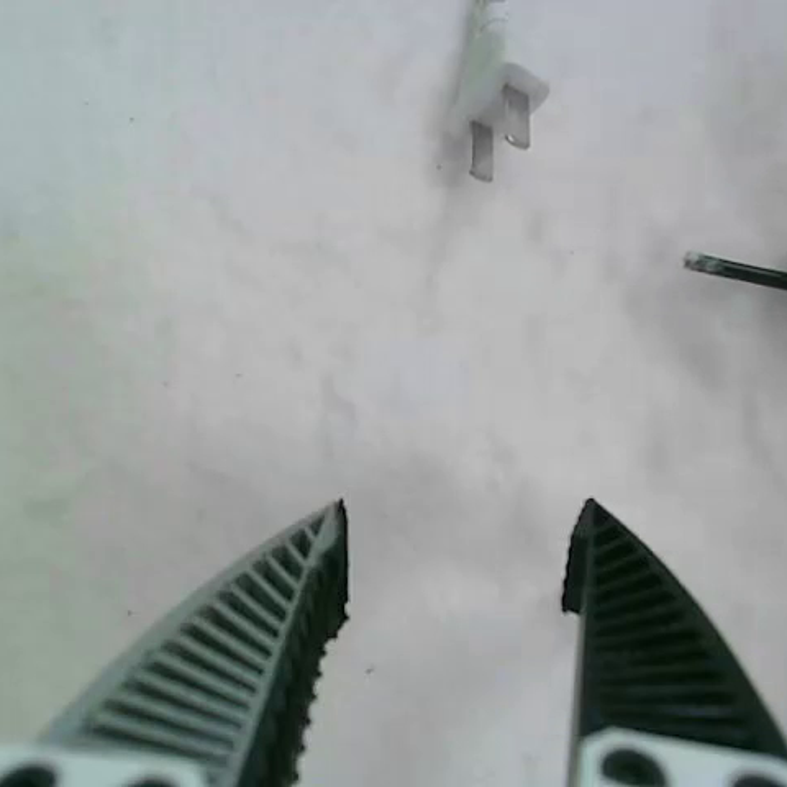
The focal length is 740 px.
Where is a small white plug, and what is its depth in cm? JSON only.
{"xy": [497, 100], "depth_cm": 16.3}
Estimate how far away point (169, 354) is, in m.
0.18
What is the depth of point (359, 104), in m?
0.18
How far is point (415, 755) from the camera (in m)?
0.15
